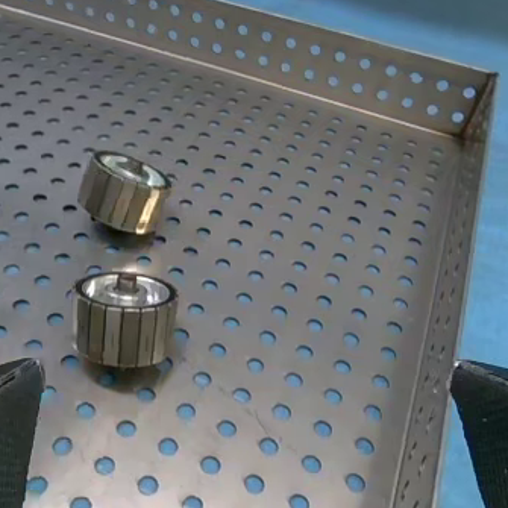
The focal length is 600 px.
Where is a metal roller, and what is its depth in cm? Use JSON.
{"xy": [122, 308], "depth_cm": 18.7}
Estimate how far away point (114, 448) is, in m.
0.188
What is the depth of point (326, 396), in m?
0.211
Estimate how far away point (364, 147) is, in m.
0.325
